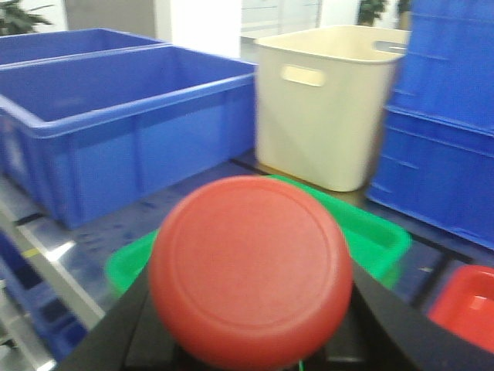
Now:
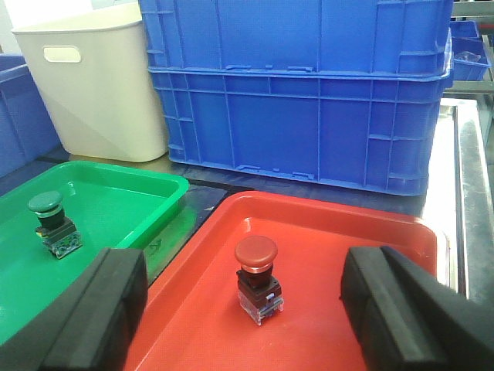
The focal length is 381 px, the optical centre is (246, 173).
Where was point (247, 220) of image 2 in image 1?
[480, 299]
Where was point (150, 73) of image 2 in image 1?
[386, 111]
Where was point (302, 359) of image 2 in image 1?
out of view
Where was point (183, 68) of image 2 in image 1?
[431, 115]
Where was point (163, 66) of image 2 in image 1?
[406, 107]
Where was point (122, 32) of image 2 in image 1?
[376, 68]
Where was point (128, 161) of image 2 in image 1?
[321, 187]
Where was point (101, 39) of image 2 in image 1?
[353, 70]
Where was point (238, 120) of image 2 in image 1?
[476, 183]
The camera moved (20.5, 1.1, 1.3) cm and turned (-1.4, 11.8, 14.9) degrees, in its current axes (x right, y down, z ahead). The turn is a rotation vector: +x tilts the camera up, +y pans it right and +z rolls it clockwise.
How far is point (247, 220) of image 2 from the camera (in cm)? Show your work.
Same point in image 1: (480, 299)
Lens distortion: small
Corrected for the turn = (480, 299) rotated by (1.4, -11.8, -14.9) degrees = (402, 229)
Parallax in x = 402 - 247 = 155 px
Pixels from centre = 402 - 246 = 156 px
Depth = (focal length * move right - pixels from centre * move ahead) / parallax = (381 * 20.5 - 156 * 1.3) / 155 = (7810.5 - 202.8) / 155 = 7607.7 / 155 = 49.1 cm
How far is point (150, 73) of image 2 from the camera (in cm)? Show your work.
Same point in image 1: (386, 111)
Lens distortion: small
Corrected for the turn = (386, 111) rotated by (1.4, -11.8, -14.9) degrees = (283, 82)
Parallax in x = 283 - 150 = 133 px
Pixels from centre = 283 - 246 = 37 px
Depth = (focal length * move right - pixels from centre * move ahead) / parallax = (381 * 20.5 - 37 * 1.3) / 133 = (7810.5 - 48.1) / 133 = 7762.4 / 133 = 58.4 cm
